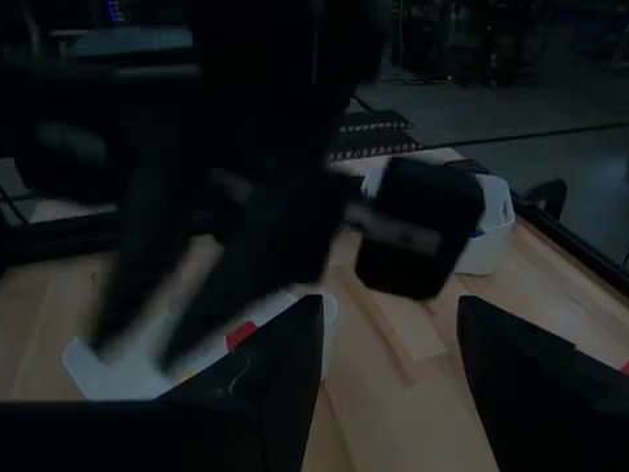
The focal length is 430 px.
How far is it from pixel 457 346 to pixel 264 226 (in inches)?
14.13

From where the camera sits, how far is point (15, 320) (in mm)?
500

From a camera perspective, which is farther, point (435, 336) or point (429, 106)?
point (429, 106)

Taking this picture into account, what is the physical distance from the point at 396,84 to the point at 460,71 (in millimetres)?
702

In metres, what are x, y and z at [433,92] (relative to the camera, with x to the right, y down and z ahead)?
(1.208, -1.460, 4.236)

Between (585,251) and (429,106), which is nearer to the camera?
(585,251)

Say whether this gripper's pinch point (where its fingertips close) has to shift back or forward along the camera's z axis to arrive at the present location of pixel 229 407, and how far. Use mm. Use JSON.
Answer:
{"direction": "back", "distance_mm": 52}

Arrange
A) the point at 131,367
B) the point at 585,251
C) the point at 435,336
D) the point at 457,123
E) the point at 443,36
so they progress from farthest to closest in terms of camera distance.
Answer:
1. the point at 443,36
2. the point at 457,123
3. the point at 585,251
4. the point at 435,336
5. the point at 131,367

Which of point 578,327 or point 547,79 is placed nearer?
point 578,327

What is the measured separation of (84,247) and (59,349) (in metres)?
0.18

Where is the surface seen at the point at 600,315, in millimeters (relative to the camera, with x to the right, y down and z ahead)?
(333, 92, 464)

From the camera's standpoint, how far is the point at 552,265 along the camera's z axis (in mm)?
544

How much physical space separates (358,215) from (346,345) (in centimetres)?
30.5

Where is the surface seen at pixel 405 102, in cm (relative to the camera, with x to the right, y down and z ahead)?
(86.4, -125.9, 396.6)

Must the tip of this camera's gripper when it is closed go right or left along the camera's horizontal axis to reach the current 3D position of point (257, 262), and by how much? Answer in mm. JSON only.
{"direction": "left", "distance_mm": 39}

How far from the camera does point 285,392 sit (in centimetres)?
6.9

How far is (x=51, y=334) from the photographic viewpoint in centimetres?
47.8

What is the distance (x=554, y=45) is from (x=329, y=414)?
5744 mm

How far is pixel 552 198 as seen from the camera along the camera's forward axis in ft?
2.14

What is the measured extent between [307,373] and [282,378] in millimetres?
19

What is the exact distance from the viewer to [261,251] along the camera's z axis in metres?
0.14

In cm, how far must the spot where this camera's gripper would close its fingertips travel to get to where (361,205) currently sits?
6.6

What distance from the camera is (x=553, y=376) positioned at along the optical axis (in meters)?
0.06

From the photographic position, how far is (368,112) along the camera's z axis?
147.53 inches

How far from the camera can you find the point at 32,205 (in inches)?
27.44

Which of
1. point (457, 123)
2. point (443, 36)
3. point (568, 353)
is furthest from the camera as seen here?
point (443, 36)

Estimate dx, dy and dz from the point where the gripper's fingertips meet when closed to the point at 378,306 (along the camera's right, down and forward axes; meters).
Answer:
(0.054, 0.063, 0.386)
